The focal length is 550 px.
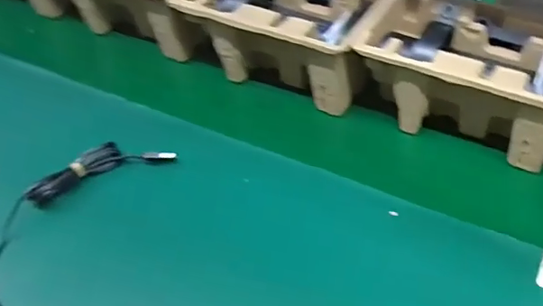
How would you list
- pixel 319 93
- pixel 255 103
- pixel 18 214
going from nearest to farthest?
1. pixel 18 214
2. pixel 319 93
3. pixel 255 103

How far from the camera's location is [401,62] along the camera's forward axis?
53.8cm

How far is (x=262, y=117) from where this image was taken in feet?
2.242

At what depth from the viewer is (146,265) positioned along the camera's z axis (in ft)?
2.000

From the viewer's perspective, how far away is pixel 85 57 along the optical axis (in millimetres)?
829

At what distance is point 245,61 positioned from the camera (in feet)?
2.188

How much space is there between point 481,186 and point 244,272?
29.5 cm

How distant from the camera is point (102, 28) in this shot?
0.779 m

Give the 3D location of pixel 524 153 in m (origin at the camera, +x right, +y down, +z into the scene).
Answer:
(0.259, 0.001, 0.526)

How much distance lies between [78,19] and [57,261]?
0.362 metres

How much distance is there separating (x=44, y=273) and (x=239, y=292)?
194 mm

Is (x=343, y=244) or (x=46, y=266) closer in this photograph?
(x=46, y=266)

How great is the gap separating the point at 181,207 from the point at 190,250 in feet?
0.157

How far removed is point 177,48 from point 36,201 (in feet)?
0.813

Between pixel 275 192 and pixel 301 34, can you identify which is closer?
pixel 301 34

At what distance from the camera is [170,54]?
72.0cm

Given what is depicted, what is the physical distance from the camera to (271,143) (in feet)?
2.260

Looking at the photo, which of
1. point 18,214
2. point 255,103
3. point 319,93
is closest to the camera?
point 18,214

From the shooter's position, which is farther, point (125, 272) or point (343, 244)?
point (343, 244)

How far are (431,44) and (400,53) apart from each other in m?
0.038

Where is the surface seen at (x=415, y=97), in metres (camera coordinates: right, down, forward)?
(0.153, -0.059, 0.563)

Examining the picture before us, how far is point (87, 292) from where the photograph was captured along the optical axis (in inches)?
22.95

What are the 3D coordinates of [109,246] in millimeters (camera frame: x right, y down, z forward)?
(-159, 94, 596)
